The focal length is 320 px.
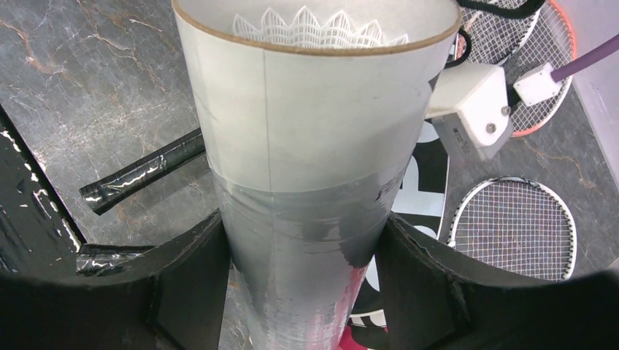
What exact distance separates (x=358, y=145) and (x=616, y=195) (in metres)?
0.667

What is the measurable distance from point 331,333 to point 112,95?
1.088ft

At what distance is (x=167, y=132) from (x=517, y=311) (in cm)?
35.8

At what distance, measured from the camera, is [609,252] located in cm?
51.5

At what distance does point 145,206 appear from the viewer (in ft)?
1.111

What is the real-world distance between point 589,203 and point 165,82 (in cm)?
65.0

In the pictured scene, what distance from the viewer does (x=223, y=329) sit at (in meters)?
0.354

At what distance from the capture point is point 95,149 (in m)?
0.328

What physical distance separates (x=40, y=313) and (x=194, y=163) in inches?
12.76

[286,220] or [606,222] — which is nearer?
[286,220]

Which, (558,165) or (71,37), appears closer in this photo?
(71,37)

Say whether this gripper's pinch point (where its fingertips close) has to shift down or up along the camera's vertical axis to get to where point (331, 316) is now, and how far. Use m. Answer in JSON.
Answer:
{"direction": "down", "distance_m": 0.041}

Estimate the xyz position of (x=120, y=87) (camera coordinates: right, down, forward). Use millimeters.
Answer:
(-201, -95, 336)

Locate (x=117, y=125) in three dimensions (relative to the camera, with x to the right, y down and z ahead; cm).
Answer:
(-20.3, -5.4, 33.4)

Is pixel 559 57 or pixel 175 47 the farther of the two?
pixel 559 57

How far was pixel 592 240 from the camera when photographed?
19.88 inches

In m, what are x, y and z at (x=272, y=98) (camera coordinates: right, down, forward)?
(-0.008, -0.017, 0.071)

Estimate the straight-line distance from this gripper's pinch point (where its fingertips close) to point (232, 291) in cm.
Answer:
25.4

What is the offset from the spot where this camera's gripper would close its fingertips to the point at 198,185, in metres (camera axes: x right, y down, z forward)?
(-0.120, -0.006, 0.203)

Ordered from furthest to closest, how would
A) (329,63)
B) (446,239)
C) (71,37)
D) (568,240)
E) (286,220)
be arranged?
(568,240) → (446,239) → (71,37) → (286,220) → (329,63)

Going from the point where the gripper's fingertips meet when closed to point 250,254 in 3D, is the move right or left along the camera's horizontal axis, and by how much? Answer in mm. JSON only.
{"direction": "left", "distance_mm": 19}

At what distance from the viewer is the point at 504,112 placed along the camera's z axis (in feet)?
0.630

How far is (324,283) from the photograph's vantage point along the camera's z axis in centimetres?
11.5

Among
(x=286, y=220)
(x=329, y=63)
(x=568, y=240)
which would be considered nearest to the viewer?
(x=329, y=63)

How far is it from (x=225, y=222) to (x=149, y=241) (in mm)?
268

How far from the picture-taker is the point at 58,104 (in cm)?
32.1

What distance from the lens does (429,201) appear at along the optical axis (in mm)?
378
